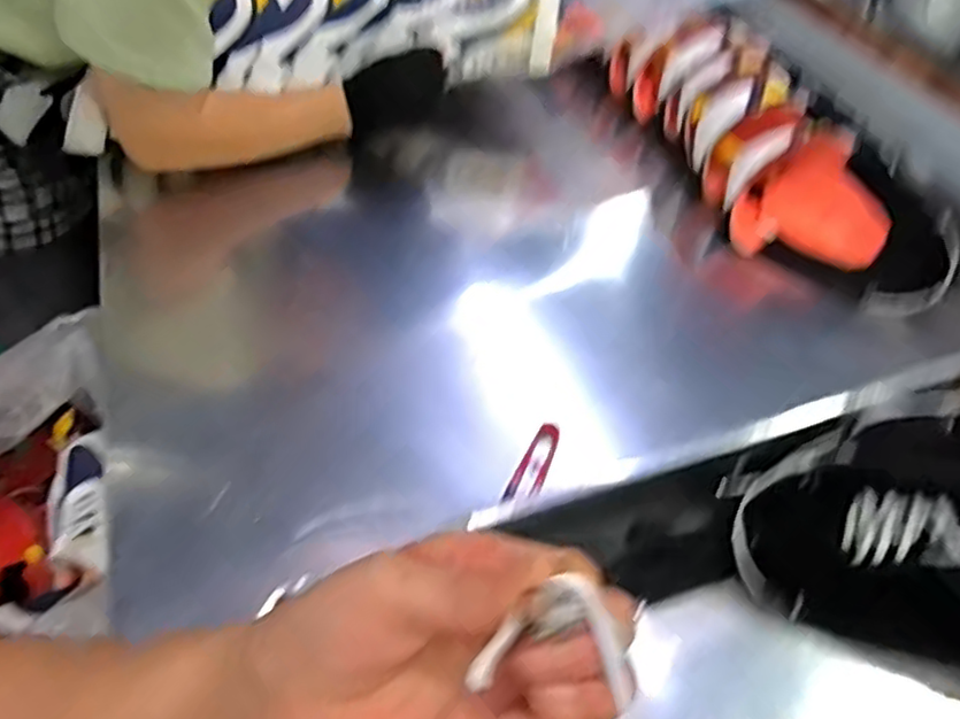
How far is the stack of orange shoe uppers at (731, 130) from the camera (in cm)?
82.7
